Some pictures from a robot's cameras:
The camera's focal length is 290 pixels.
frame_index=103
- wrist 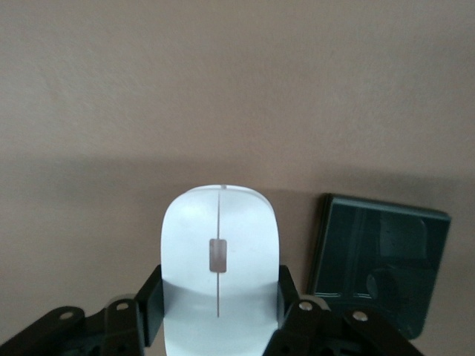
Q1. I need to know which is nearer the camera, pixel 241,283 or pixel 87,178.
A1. pixel 241,283

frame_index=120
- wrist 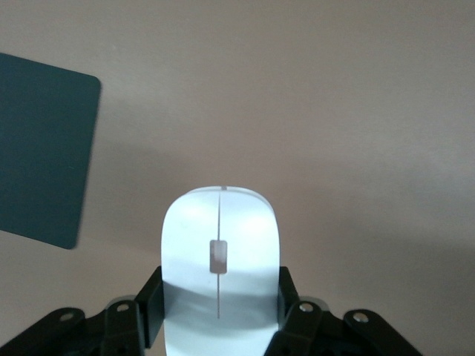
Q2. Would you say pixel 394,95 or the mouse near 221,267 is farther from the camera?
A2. pixel 394,95

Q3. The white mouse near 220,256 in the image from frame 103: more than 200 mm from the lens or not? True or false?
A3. False.

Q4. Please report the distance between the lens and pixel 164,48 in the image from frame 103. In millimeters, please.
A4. 174

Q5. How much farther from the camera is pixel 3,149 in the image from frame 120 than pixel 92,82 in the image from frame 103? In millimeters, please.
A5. 154

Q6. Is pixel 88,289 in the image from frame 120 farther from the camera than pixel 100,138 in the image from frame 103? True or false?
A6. True.

